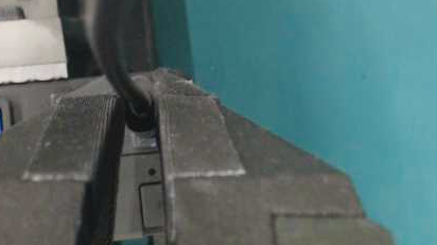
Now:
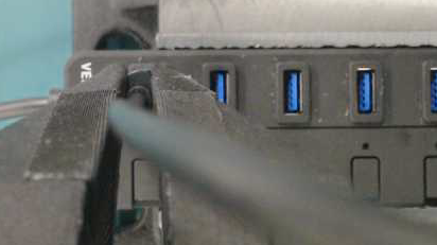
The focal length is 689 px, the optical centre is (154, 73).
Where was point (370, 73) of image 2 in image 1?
out of view
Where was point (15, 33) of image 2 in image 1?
out of view
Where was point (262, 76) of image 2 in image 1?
out of view
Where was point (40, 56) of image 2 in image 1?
out of view
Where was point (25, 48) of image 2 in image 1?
out of view
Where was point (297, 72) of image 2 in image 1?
out of view
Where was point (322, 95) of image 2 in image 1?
out of view
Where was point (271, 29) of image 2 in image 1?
out of view
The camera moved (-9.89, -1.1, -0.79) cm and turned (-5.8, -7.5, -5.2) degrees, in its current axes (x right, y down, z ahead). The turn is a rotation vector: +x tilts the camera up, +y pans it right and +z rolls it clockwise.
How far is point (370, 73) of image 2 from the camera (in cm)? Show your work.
In image 1: out of view, so can't triangulate
Estimated depth ~ 19.5 cm
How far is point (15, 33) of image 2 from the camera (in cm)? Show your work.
In image 1: out of view, so can't triangulate
Estimated depth ~ 25.2 cm
